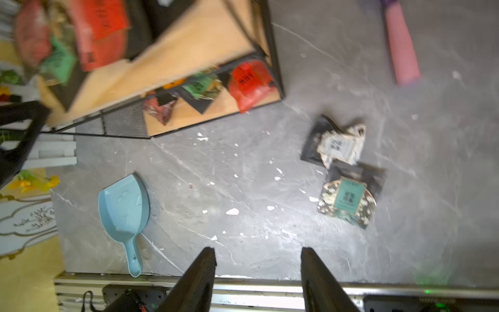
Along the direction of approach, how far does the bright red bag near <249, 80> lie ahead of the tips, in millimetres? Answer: 250 mm
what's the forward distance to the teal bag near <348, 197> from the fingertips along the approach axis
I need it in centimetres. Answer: 16.3 cm
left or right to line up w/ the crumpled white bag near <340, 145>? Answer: right
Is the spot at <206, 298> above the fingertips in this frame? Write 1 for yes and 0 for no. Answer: 0
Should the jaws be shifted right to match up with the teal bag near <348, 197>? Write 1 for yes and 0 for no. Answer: 1
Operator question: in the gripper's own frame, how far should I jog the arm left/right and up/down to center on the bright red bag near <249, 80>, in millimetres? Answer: 10 mm to the left and 63 mm up
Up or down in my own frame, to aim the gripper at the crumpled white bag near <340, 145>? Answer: down
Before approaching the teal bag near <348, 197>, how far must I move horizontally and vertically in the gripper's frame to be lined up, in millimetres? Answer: 149 mm to the right and 92 mm down
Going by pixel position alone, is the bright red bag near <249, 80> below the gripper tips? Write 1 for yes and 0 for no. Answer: 0
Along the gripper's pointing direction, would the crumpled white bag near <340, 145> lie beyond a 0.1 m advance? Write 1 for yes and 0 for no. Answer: 1
